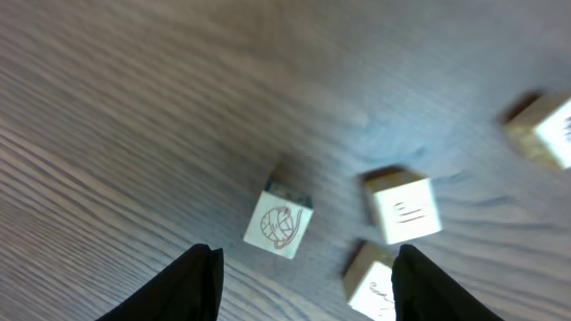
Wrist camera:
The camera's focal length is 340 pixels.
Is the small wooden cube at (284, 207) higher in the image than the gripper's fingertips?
yes
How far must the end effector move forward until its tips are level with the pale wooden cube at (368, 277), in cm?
6.3 centimetres
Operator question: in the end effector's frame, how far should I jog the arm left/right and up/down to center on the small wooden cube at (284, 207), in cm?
left: 0.6 centimetres, down: 3.9 centimetres
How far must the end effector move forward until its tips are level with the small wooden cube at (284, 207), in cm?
7.8 centimetres
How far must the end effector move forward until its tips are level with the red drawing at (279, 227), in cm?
7.4 centimetres
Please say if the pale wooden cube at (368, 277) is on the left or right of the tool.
right
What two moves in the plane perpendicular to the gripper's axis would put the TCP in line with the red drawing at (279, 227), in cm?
left: 0.8 centimetres, down: 4.9 centimetres
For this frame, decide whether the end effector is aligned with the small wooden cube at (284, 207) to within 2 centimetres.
no
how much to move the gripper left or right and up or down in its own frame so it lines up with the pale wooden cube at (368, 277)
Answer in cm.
right: 4.0 centimetres, down: 7.5 centimetres
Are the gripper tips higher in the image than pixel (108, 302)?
yes
